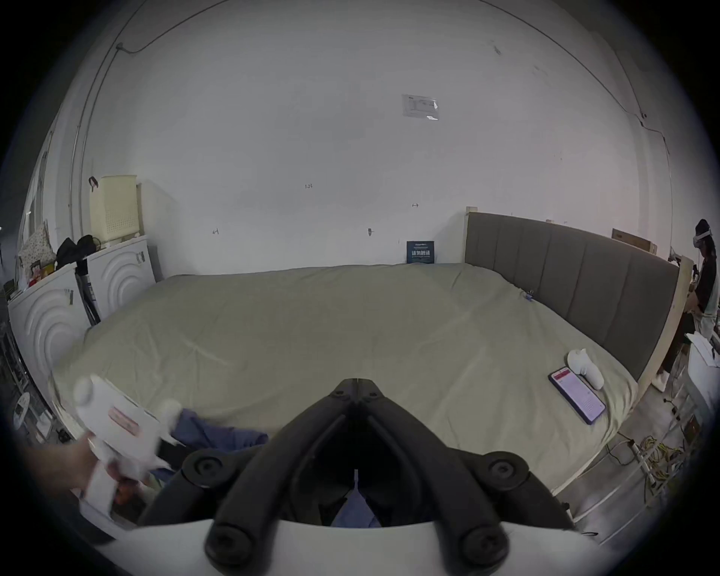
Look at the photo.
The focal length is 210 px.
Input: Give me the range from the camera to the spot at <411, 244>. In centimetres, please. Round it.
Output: Approx. 124 cm
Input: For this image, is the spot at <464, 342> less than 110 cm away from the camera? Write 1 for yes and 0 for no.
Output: 1
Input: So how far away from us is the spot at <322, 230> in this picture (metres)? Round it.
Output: Approx. 1.18 m
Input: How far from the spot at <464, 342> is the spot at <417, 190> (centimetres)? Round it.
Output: Approx. 96 cm
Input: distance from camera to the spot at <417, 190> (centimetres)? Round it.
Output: Approx. 112 cm
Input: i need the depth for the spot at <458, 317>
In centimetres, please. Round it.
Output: Approx. 57 cm
